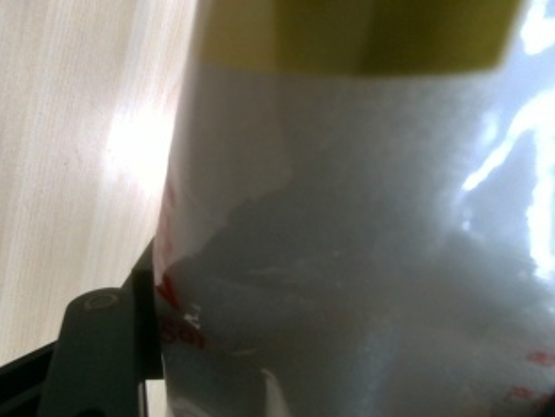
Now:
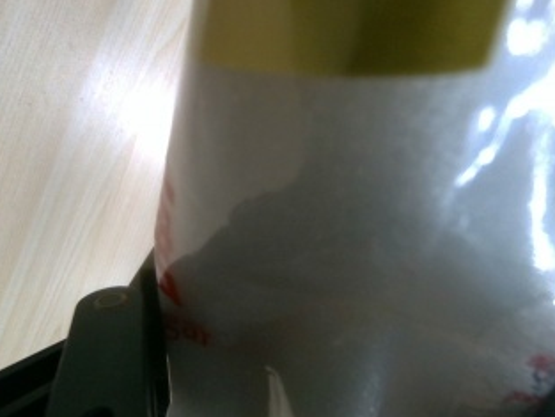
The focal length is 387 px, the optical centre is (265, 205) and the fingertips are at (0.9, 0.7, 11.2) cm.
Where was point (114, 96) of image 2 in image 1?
[136, 142]
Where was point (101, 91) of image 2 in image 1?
[125, 139]
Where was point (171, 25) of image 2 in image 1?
[176, 69]
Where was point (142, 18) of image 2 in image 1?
[150, 66]
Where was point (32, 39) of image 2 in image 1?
[60, 104]
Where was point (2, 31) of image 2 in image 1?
[34, 102]
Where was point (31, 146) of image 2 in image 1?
[71, 202]
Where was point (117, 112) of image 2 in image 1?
[141, 156]
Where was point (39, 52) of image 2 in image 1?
[67, 114]
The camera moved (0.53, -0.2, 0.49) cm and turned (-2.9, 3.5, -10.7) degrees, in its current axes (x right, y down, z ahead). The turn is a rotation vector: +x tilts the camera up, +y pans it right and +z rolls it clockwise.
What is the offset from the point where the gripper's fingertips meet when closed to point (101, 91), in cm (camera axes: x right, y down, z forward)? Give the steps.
Match in image 1: (125, 139)
Lens distortion: small
With the camera's turn undone = (125, 139) rotated by (2.9, -3.5, 10.7) degrees = (113, 89)
Shift in x = 113 - 101 = 12 px
Pixels from centre = 113 - 265 = -152 px
Depth = (focal length * move right - pixels from centre * move ahead) / shift = (387 * 0.53 - (-152) * 0.49) / 12 = (205.11 - (-74.48)) / 12 = 279.59 / 12 = 23.3 cm
Right of the camera = (x - centre x) * depth / focal length = (101 - 265) * 23.3 / 387 = -9.9 cm
Down from the camera = (y - centre y) * depth / focal length = (91 - 205) * 23.3 / 387 = -6.9 cm
Offset = (right, down, depth) - fingertips = (-9.9, -6.9, 23.3) - (0.9, 0.7, 11.2) = (-10.8, -7.6, 12.1) cm
Would closing now pinch that exact spot? no
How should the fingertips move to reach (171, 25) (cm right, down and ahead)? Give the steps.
Match in image 1: (176, 69)
Lens distortion: small
With the camera's turn undone = (176, 69) rotated by (2.9, -3.5, 10.7) degrees = (179, 28)
Shift in x = 179 - 171 = 8 px, too small to triangulate
Depth ~ 27.2 cm
Right of the camera = (x - centre x) * depth / focal length = (171 - 265) * 27.2 / 387 = -6.6 cm
Down from the camera = (y - centre y) * depth / focal length = (25 - 205) * 27.2 / 387 = -12.7 cm
Offset = (right, down, depth) - fingertips = (-6.6, -12.7, 27.2) - (0.9, 0.7, 11.2) = (-7.5, -13.4, 16.0) cm
Would closing now pinch that exact spot? no
